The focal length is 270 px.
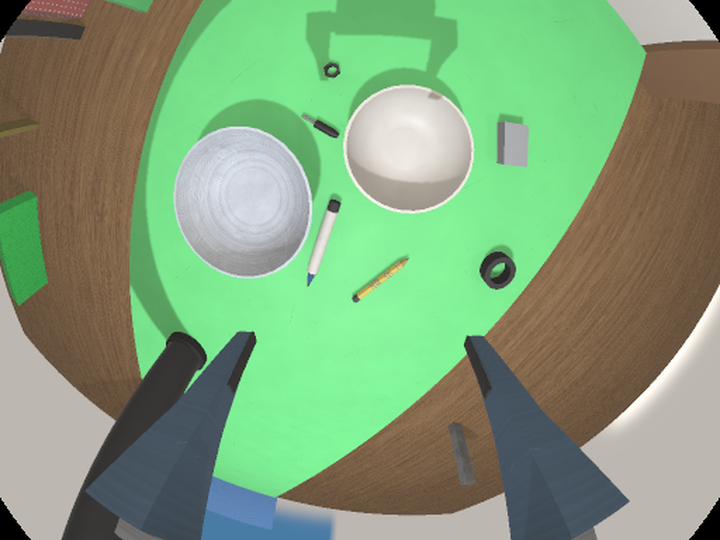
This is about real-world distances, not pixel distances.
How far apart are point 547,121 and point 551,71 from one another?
0.075 metres

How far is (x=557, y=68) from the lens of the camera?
203 mm

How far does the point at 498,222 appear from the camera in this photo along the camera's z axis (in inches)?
12.14

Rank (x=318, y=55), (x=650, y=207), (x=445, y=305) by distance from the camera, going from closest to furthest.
(x=318, y=55), (x=445, y=305), (x=650, y=207)

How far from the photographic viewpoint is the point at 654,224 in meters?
0.869

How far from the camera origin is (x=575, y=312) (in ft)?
3.774

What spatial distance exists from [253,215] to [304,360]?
25.3cm

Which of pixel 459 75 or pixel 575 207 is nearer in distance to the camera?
pixel 459 75

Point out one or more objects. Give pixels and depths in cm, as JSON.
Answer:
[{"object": "nut", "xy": [335, 73], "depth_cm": 22.8}, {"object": "plug", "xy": [322, 127], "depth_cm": 25.5}, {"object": "marker", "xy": [322, 238], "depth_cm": 31.0}, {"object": "bowl", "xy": [408, 149], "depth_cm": 27.0}, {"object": "pencil", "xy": [378, 280], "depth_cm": 34.0}, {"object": "block", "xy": [512, 144], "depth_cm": 24.5}]

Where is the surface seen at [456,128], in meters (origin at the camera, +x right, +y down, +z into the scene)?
(0.099, -0.146, 0.234)

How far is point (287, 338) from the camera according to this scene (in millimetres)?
402

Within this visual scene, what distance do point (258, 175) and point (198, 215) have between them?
91 millimetres

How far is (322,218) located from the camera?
313 millimetres

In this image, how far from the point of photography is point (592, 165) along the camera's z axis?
0.847 feet

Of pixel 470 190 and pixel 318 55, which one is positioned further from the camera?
pixel 470 190

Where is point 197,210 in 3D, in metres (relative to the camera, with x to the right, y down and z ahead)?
(-0.200, -0.074, 0.279)

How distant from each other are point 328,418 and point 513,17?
2.495ft

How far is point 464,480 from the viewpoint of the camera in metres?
1.182
